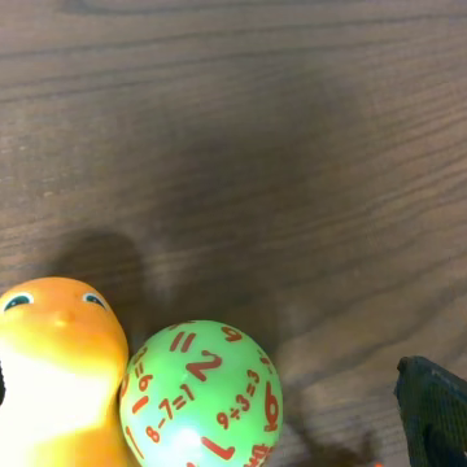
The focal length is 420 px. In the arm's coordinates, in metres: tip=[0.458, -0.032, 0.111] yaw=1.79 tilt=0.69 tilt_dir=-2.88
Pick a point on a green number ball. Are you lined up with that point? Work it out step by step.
Green number ball: at (200, 396)
Going straight down, the gripper lands at: (200, 371)
Offset right in the image ≈ -0.001 m
Offset up in the image ≈ -0.008 m
Image right, in the arm's axes = (cos(yaw), sin(yaw)) = (cos(1.79), sin(1.79)) = (-0.217, 0.976)
Image up, in the arm's axes = (-sin(yaw), cos(yaw)) = (-0.976, -0.217)
Move = offset right × image right + offset up × image up = -0.001 × (-0.217, 0.976) + (-0.008) × (-0.976, -0.217) = (0.008, 0.001) m
New position = tip + move = (0.458, -0.032) + (0.008, 0.001) = (0.466, -0.031) m
Distance to move = √(0.008² + 0.001²) = 0.008 m
Lined up (within 0.02 m)? 0.008 < 0.02, so yes
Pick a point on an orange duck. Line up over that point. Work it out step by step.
Orange duck: at (55, 370)
Going straight down, the gripper lands at: (200, 371)
Offset right in the image ≈ -0.052 m
Offset up in the image ≈ -0.001 m
Image right, in the arm's axes = (cos(yaw), sin(yaw)) = (cos(1.79), sin(1.79)) = (-0.217, 0.976)
Image up, in the arm's axes = (-sin(yaw), cos(yaw)) = (-0.976, -0.217)
Move = offset right × image right + offset up × image up = -0.052 × (-0.217, 0.976) + (-0.001) × (-0.976, -0.217) = (0.012, -0.051) m
New position = tip + move = (0.458, -0.032) + (0.012, -0.051) = (0.470, -0.083) m
Distance to move = √(0.012² + (-0.051)²) = 0.052 m
Lined up to begin with (within 0.02 m)? 0.052 ≥ 0.02, so no
